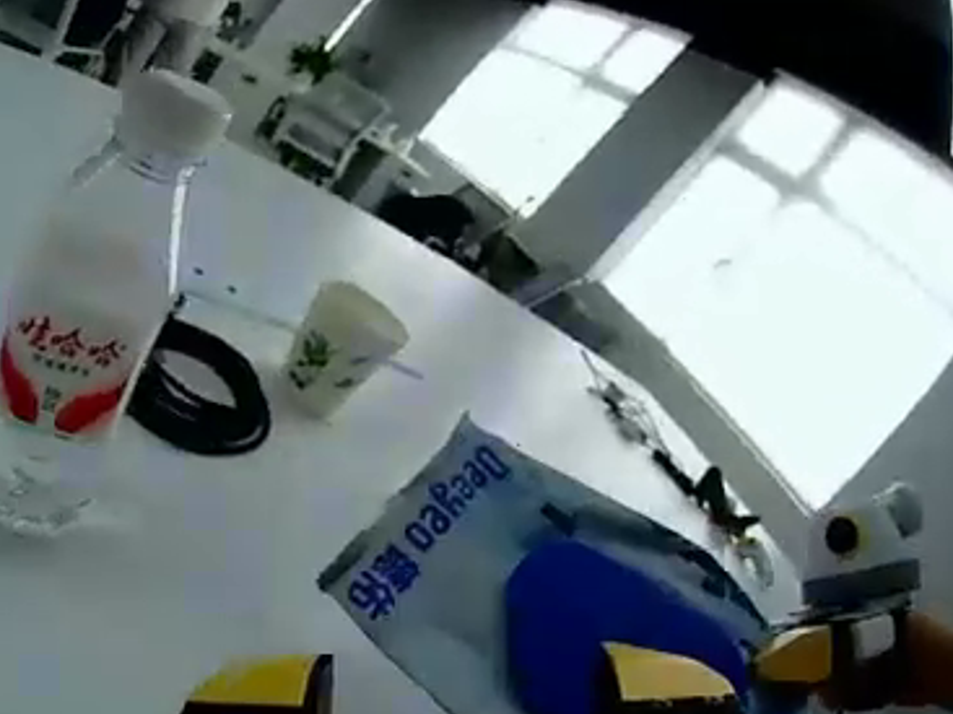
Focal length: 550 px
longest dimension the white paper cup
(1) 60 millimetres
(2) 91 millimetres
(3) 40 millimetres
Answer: 2
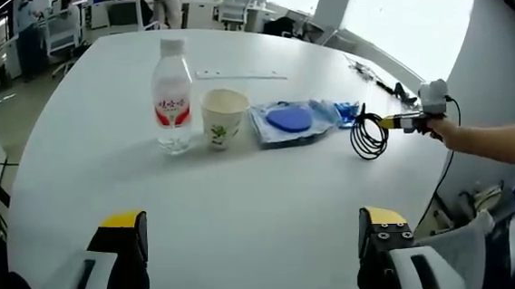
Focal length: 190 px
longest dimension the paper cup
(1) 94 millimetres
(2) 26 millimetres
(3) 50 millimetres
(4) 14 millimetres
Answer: 1
